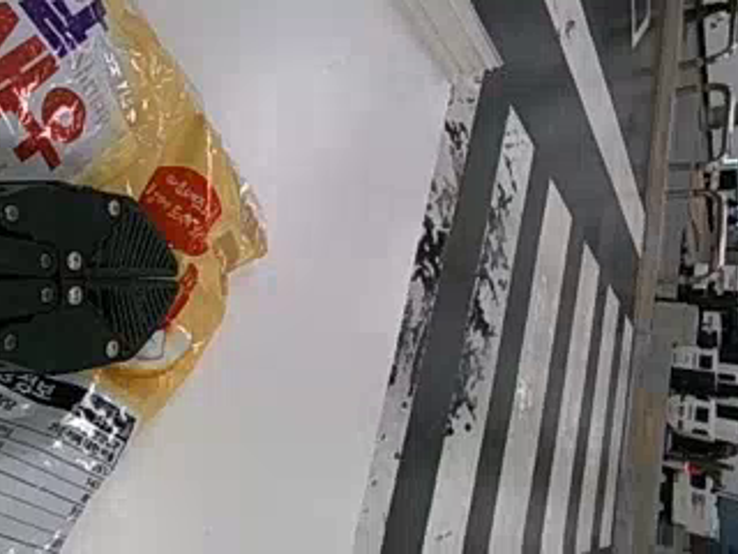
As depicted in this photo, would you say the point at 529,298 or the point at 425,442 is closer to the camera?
the point at 425,442

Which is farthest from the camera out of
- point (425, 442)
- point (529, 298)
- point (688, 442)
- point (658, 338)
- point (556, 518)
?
point (688, 442)

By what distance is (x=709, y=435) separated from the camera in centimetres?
756.0

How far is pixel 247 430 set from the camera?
270mm

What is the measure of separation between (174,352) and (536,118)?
298.1cm

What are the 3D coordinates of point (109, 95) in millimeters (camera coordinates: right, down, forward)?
(-104, -73, 192)

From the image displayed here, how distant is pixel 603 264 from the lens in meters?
4.341

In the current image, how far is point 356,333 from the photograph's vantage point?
34.8 centimetres

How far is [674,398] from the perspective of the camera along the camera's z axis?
7707 millimetres

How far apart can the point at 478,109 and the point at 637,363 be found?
15.369 ft

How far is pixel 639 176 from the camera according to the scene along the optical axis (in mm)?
5561

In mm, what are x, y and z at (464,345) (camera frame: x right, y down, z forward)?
(417, 301, 2251)

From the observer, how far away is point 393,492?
182.2 cm

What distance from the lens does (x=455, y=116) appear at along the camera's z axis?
2.092 meters

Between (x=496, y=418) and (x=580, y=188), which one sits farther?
(x=580, y=188)

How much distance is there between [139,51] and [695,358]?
901.7 centimetres

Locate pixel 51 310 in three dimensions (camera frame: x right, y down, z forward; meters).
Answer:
(-0.102, 0.011, 0.153)

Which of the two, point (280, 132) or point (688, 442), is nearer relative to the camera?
point (280, 132)

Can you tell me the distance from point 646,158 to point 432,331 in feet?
16.552

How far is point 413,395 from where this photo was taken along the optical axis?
1.907 metres

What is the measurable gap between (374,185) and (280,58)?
0.111 metres

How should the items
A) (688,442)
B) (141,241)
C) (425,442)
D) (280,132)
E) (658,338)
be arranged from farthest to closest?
(688,442) > (658,338) > (425,442) > (280,132) > (141,241)

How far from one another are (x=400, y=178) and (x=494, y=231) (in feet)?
7.122
